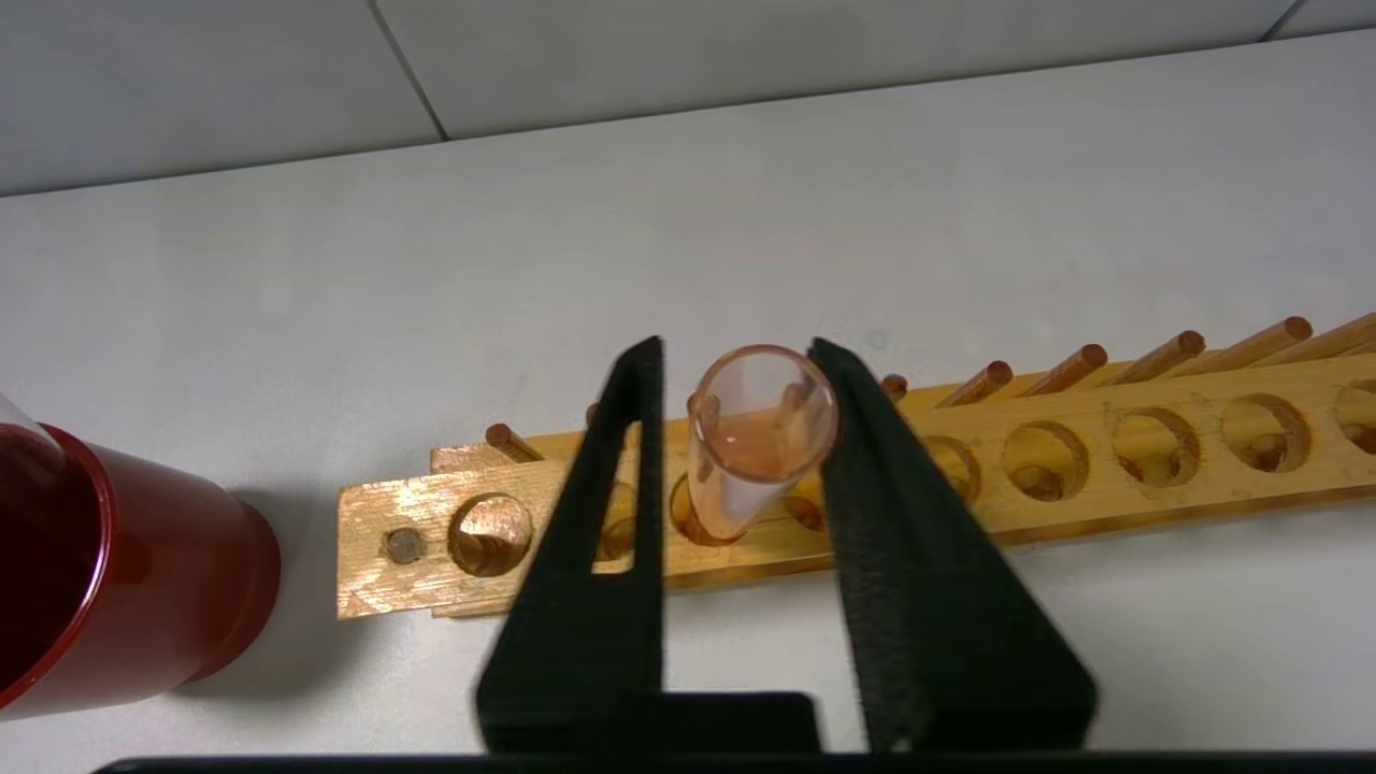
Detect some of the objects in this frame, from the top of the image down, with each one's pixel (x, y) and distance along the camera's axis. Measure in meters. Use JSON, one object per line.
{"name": "wooden test tube rack", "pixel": [1283, 416], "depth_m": 0.191}
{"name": "red cup", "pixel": [138, 579], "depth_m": 0.197}

